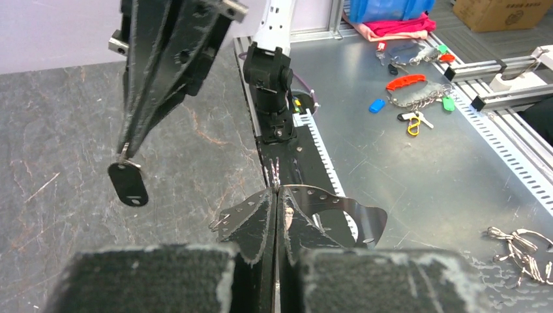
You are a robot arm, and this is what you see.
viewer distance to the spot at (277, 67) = 49.4 cm
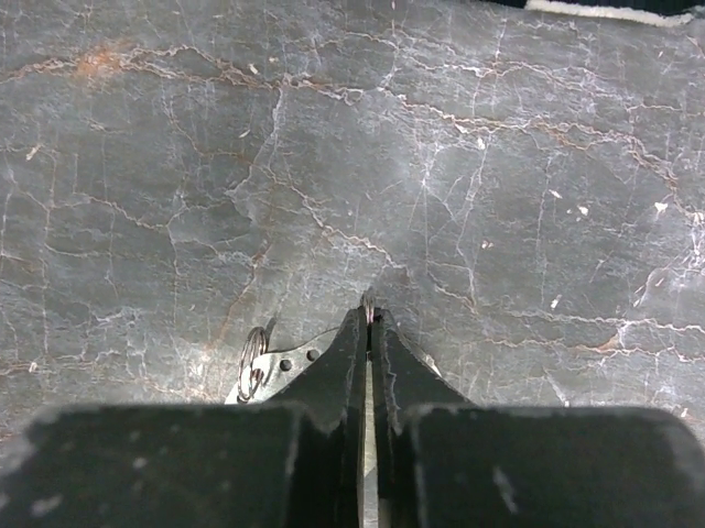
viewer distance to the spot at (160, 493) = 3.0 cm
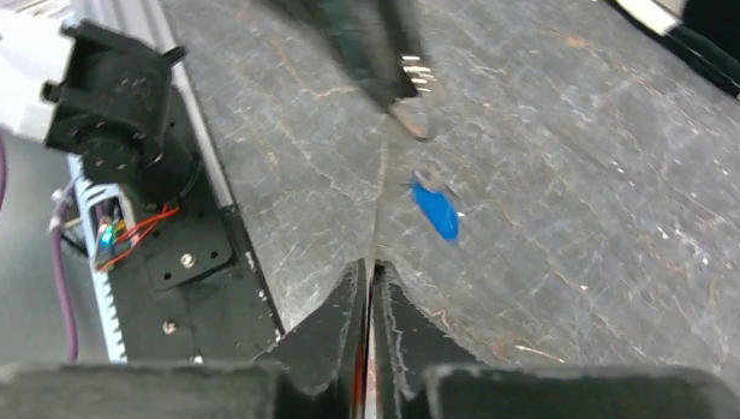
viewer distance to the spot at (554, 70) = 45.5 cm
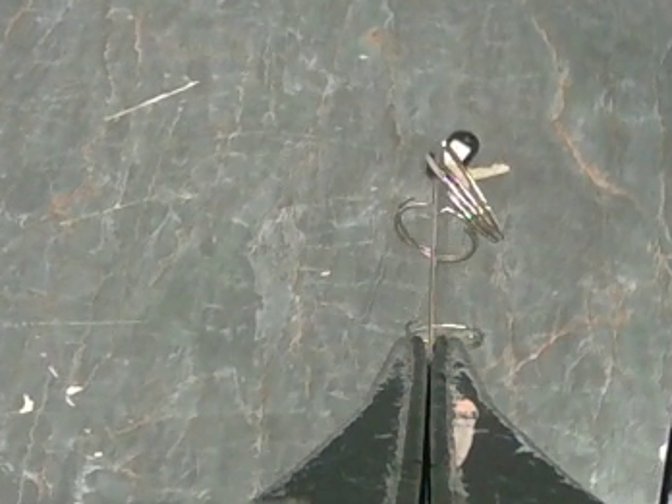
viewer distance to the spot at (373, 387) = 48.4 cm
